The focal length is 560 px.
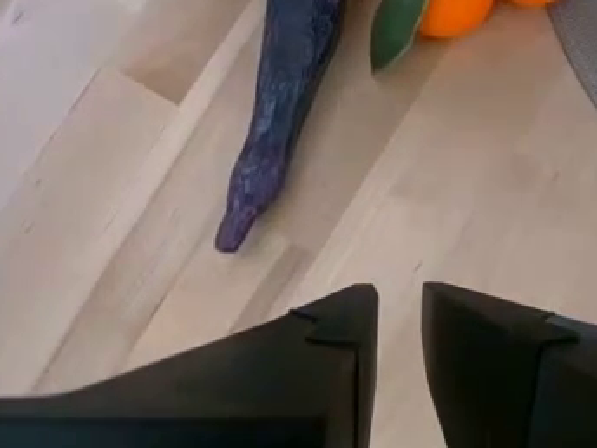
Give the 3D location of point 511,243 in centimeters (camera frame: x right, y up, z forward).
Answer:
(8.7, -0.8, 22.2)

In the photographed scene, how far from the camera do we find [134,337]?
242 mm

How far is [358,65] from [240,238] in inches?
3.77

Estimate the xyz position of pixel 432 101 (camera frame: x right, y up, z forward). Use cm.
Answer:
(6.0, 5.4, 24.5)

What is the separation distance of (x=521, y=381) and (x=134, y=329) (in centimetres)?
20.5

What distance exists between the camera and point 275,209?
245 mm

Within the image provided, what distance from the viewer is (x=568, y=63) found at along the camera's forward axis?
23.7cm

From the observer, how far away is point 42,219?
0.866 feet

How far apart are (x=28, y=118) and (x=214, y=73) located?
0.093m

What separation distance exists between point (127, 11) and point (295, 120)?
4.49 inches

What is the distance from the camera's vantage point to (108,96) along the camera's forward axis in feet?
0.903

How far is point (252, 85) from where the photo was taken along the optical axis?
0.862 ft

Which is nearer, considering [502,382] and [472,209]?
[502,382]

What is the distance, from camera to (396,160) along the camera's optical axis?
0.241 m

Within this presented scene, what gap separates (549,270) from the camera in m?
0.217

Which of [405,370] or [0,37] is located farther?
[0,37]

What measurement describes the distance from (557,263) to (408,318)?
0.064m

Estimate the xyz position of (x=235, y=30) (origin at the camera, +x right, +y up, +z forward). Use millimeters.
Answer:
(-30, 93, 272)

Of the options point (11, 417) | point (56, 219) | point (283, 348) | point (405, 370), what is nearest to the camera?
point (11, 417)

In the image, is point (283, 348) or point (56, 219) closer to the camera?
point (283, 348)

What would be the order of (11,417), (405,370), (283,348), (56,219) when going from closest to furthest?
(11,417) → (283,348) → (405,370) → (56,219)

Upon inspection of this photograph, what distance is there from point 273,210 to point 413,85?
0.084 m

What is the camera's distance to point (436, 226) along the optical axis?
0.230 m
